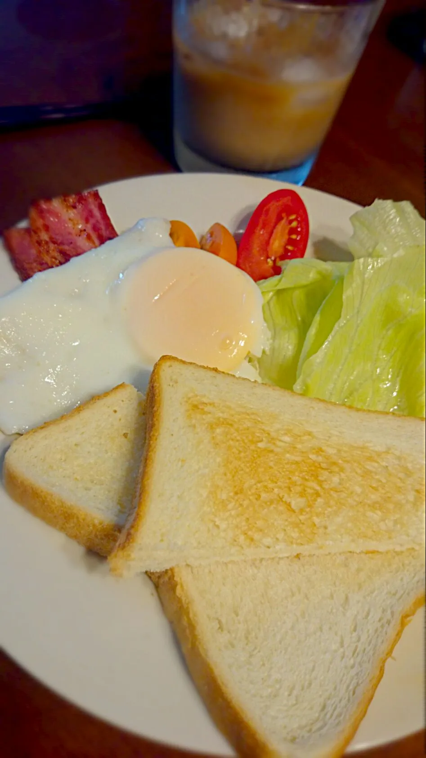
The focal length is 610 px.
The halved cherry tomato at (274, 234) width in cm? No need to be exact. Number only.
2

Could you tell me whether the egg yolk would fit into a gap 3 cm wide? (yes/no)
No

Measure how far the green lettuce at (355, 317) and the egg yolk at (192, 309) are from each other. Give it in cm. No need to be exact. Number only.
5

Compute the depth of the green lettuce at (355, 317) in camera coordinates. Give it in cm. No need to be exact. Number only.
19

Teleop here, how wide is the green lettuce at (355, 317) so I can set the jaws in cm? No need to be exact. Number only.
7

